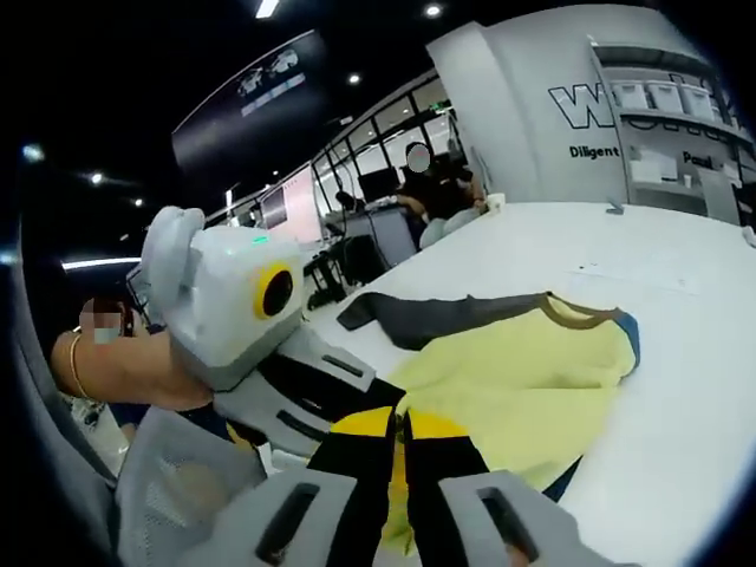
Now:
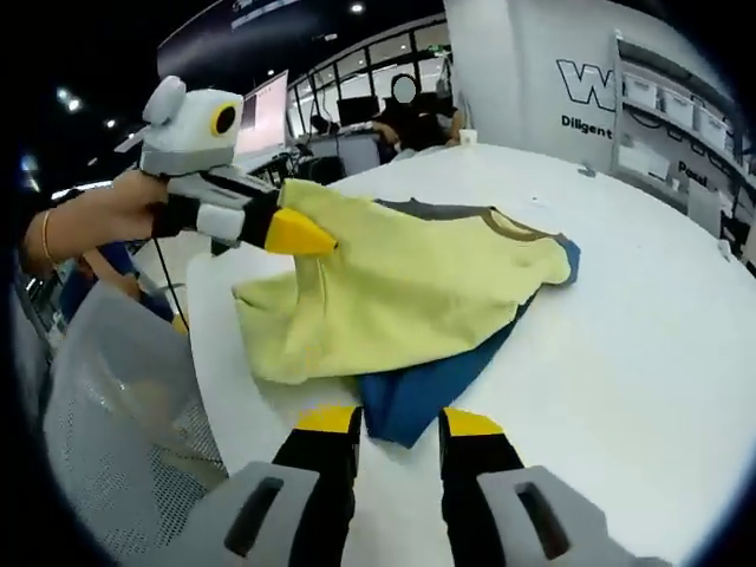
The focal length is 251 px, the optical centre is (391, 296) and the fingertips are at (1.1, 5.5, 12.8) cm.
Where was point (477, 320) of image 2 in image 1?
[563, 448]
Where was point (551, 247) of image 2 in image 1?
[613, 332]
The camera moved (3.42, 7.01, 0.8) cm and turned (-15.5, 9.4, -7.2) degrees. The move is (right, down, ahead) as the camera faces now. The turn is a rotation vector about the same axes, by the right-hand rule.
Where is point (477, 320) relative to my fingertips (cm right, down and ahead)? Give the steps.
In image 1: (563, 448)
Lens distortion: too large to triangulate
Depth by eye ≈ 18.0 cm
Right of the camera ≈ 6.5 cm
Down from the camera ≈ 1.8 cm
Offset = (right, down, depth) − fingertips = (6.5, 1.8, 18.0) − (1.1, 5.5, 12.8) = (5.4, -3.7, 5.2) cm
Between the fingers? no
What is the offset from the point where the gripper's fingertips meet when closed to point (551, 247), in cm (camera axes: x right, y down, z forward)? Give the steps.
In image 1: (613, 332)
Lens distortion: too large to triangulate
Depth by eye ≈ 25.4 cm
Right of the camera ≈ 19.2 cm
Down from the camera ≈ -5.9 cm
Offset = (right, down, depth) − fingertips = (19.2, -5.9, 25.4) − (1.1, 5.5, 12.8) = (18.1, -11.4, 12.6) cm
Between the fingers? no
